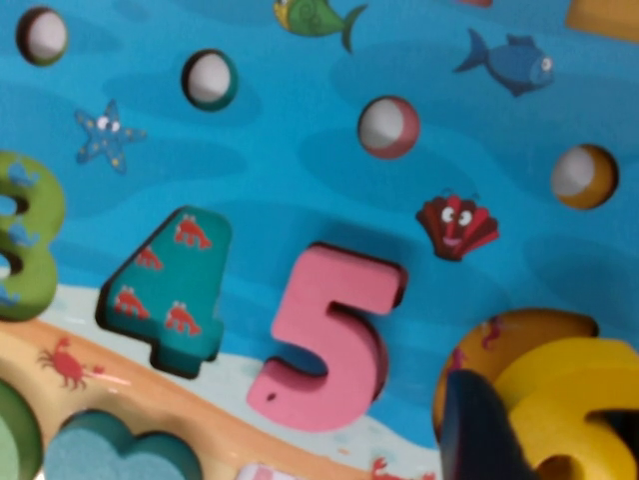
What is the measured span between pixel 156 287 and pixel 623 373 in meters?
0.082

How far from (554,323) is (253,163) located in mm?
59

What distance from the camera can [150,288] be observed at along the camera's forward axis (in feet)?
0.385

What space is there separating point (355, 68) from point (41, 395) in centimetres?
8.9

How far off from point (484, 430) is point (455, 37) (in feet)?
0.203

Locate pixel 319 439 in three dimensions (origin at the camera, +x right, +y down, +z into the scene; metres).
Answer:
(0.001, 0.036, 0.114)

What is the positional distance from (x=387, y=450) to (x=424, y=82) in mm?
66

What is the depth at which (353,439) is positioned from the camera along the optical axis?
113 mm

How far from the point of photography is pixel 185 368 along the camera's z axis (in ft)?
0.387

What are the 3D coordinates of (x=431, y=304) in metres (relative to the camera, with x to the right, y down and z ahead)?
(0.021, 0.010, 0.106)

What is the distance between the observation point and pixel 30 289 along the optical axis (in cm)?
12.1

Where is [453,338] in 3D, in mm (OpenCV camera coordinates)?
(25, 16, 107)

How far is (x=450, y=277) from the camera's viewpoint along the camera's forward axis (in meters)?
0.105

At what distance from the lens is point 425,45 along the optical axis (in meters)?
0.100

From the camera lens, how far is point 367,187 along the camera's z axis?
0.343 feet

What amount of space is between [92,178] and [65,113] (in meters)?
0.013

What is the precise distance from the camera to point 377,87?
0.102 meters

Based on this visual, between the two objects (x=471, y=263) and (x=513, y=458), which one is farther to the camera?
(x=471, y=263)

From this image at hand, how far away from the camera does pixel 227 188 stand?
0.109 metres

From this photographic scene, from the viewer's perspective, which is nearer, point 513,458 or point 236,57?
point 513,458
